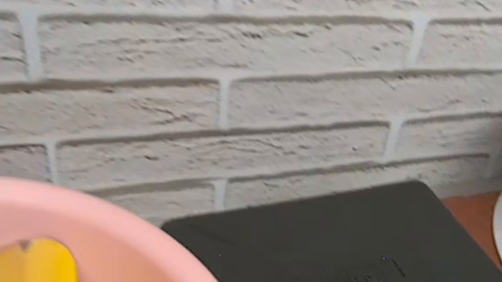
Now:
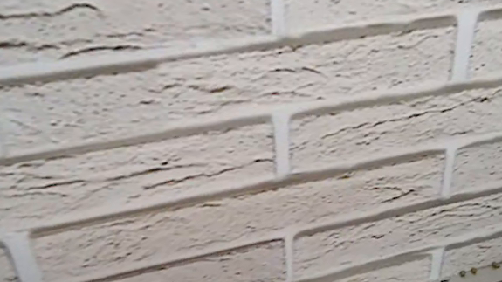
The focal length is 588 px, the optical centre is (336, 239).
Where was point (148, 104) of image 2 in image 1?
out of view
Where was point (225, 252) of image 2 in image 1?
out of view
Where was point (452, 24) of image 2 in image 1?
out of view
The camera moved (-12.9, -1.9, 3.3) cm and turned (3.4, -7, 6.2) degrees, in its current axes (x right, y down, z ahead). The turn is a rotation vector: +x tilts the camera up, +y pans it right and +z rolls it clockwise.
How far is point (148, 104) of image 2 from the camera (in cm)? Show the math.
In image 1: out of view, so can't triangulate
Depth by eye ~ 34.4 cm
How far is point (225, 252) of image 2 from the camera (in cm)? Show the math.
In image 1: out of view, so can't triangulate
Depth by eye ~ 42.6 cm
